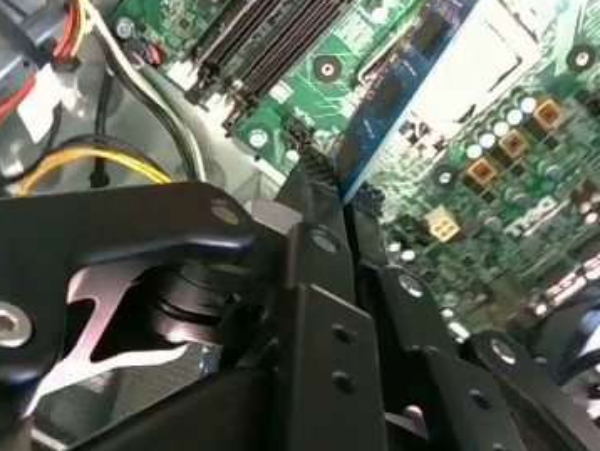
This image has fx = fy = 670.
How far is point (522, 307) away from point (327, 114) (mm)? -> 143 mm
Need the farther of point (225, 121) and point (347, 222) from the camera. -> Point (225, 121)
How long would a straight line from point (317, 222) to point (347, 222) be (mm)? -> 16 mm
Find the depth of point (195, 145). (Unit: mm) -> 294 mm
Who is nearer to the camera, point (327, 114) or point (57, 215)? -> Point (57, 215)
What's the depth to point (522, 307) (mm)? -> 340 mm
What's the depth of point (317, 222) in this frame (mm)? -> 133 mm
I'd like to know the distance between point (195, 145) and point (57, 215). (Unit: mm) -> 207 mm
